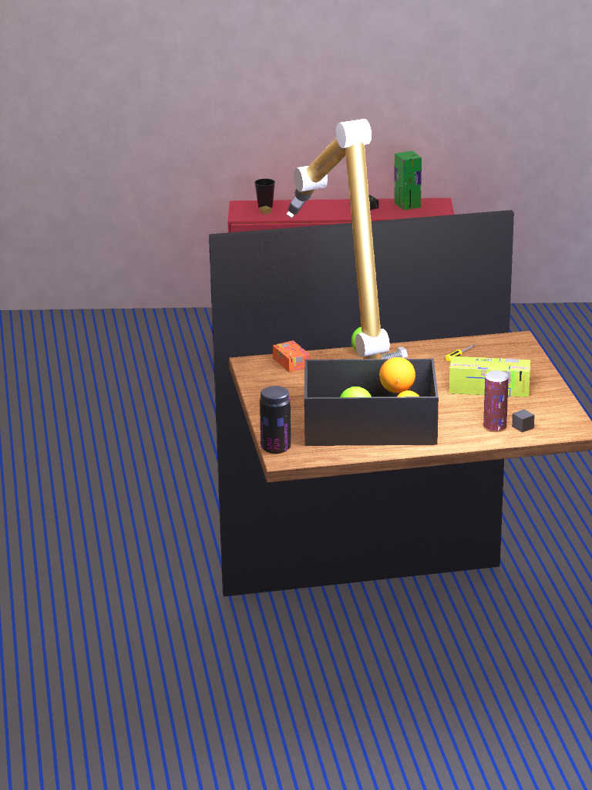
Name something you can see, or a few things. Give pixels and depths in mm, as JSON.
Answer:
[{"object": "can", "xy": [496, 400], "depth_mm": 4284}, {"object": "jar", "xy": [275, 420], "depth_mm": 4201}]

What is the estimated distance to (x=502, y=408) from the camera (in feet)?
14.094

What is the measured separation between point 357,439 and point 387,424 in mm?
77

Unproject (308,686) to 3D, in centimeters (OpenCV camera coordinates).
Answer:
(3.3, 75.2, 488.4)

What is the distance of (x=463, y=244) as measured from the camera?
491.0 centimetres

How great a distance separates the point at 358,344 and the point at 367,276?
169 mm

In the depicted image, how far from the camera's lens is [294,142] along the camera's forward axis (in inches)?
264.57

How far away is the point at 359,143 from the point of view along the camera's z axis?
14.158 ft

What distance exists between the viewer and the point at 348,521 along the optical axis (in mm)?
5227

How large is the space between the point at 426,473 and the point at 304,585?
47.2 cm

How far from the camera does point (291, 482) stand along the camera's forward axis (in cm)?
514.0

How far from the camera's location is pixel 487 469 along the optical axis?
17.160 feet

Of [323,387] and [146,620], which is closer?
[323,387]

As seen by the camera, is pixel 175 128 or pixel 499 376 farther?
pixel 175 128

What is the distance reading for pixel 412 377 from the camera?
431.7 centimetres

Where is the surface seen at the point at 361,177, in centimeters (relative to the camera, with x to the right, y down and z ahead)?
(15.1, -49.8, 433.6)

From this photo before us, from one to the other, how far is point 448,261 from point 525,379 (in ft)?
1.907

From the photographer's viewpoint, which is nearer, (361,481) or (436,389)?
(436,389)
